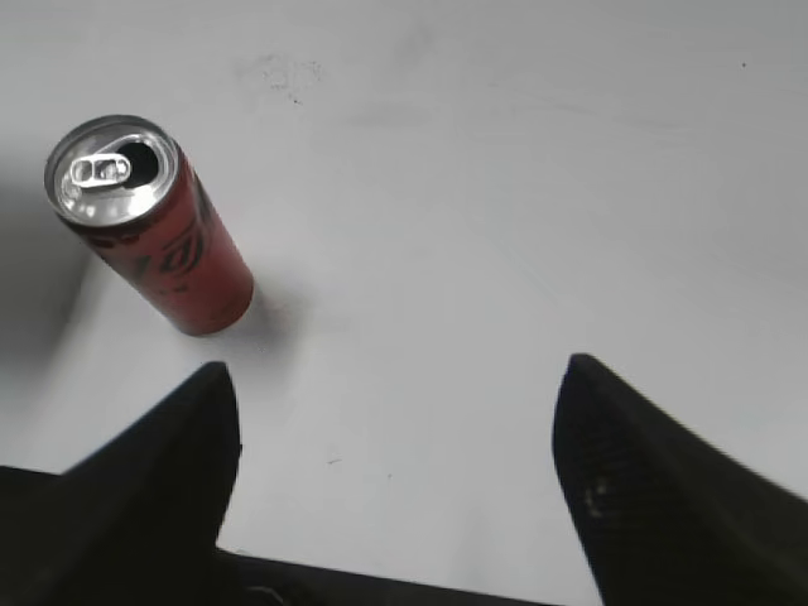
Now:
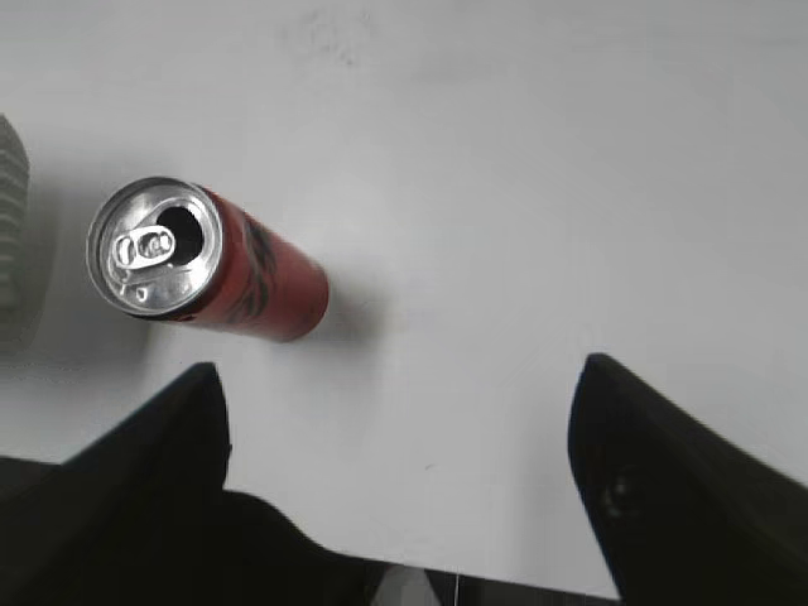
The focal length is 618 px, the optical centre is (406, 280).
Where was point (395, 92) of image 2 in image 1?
[335, 130]
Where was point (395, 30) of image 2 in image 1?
[340, 82]
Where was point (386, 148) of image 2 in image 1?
[322, 173]
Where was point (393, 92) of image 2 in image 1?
[332, 130]
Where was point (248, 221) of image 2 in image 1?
[197, 176]
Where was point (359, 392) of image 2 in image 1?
[269, 387]
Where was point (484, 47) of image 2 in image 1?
[415, 105]
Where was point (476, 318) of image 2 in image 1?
[390, 326]
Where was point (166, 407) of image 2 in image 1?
on the gripper
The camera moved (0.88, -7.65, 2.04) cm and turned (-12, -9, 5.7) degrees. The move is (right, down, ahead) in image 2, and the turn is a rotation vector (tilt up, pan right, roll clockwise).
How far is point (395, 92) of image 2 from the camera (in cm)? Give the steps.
In image 1: (335, 130)
Lens distortion: small
Corrected for the turn = (335, 130) rotated by (12, 9, -5.7) degrees = (409, -11)
Disparity in y = -11 - 92 = -103 px
Pixels from centre = -11 - 280 = -291 px
Depth = (focal length * move down - pixels from centre * move ahead) / disparity = (618 * (-7.65) - (-291) * 2.04) / (-103) = (-4727.7 - (-593.64)) / (-103) = -4134.06 / (-103) = 40.1 cm
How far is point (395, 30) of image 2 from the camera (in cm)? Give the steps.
In image 1: (340, 82)
Lens distortion: small
Corrected for the turn = (340, 82) rotated by (12, 9, -5.7) degrees = (408, -68)
Disparity in y = -68 - 30 = -98 px
Pixels from centre = -68 - 280 = -348 px
Depth = (focal length * move down - pixels from centre * move ahead) / disparity = (618 * (-7.65) - (-348) * 2.04) / (-98) = (-4727.7 - (-709.92)) / (-98) = -4017.78 / (-98) = 41.0 cm
